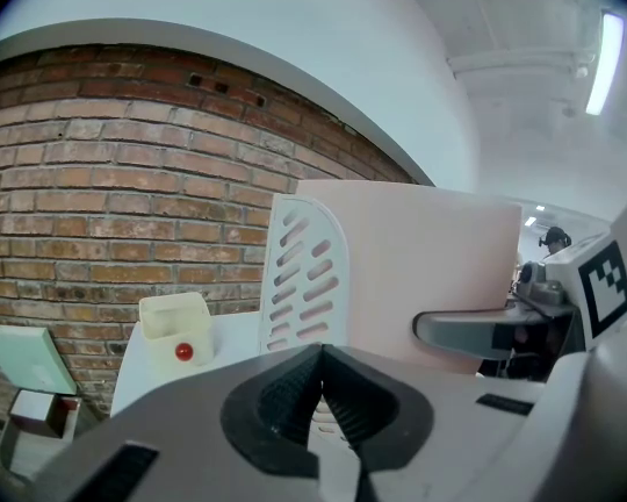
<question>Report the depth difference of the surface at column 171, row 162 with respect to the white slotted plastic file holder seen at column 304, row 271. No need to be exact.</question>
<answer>about 0.16 m</answer>
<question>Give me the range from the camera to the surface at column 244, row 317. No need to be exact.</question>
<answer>about 0.46 m</answer>
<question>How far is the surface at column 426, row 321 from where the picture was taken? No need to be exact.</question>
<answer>about 0.12 m</answer>
